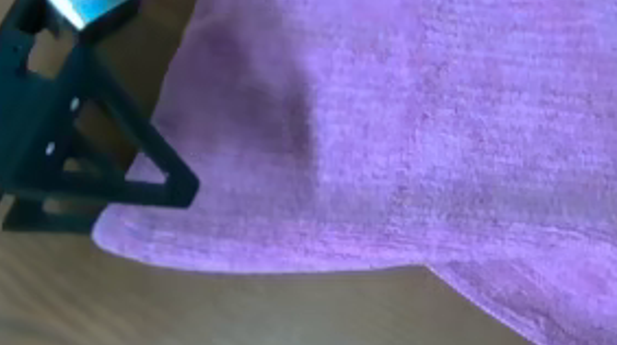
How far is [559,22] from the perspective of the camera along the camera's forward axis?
0.39m

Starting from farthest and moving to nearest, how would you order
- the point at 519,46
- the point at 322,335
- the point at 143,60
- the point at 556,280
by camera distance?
1. the point at 143,60
2. the point at 519,46
3. the point at 322,335
4. the point at 556,280

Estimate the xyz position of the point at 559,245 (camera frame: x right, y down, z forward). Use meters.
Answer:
(0.123, 0.036, 0.340)

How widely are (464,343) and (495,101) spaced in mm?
131

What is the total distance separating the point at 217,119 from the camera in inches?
16.49

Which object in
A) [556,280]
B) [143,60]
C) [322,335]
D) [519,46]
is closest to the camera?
[556,280]

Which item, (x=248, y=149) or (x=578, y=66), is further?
(x=248, y=149)

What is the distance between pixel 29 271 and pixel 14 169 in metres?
0.16

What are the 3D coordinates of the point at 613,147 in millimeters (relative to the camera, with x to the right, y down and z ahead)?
(156, -13, 355)

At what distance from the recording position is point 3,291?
41.4 cm

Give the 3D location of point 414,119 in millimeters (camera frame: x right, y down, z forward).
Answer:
(59, -29, 389)

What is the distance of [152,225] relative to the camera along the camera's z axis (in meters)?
0.39

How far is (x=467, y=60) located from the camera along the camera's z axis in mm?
393

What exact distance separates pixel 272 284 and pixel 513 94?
0.539ft

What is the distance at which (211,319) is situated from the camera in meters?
0.38

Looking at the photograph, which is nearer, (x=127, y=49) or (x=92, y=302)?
(x=92, y=302)

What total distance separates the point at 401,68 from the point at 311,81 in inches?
2.05

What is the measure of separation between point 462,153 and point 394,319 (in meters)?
0.10

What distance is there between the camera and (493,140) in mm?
372

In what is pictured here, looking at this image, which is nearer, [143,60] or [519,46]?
[519,46]

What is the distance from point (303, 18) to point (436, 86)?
0.09m

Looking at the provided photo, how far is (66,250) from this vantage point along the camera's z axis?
414 millimetres

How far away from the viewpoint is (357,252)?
36.9 cm
